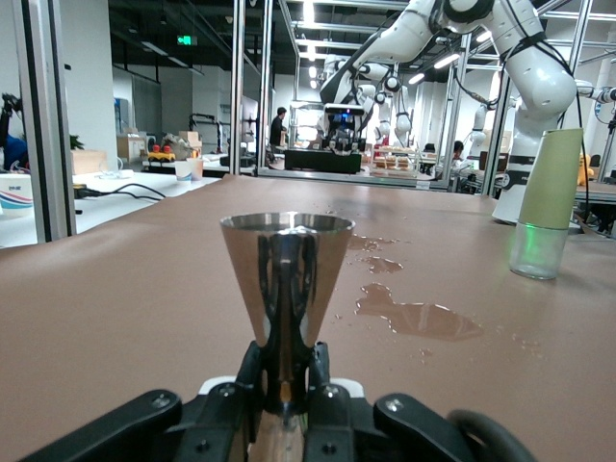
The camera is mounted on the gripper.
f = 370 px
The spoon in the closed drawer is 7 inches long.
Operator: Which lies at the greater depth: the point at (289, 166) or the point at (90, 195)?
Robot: My answer is the point at (289, 166).
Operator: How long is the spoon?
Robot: The spoon is 7 inches long.
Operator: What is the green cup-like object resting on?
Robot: It is resting on top of a clear glass.
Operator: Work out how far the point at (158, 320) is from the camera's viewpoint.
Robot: Roughly 14.9 in from the viewpoint.
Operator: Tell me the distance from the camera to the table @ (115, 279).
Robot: The camera is 18.6 in from the table @ (115, 279).
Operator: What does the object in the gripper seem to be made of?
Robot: It seems to be made of shiny, polished metal.
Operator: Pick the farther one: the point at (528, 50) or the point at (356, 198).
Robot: It would be the point at (356, 198).
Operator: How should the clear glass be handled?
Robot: Grip it gently and keep it upright, since it could break and has something stacked on it.
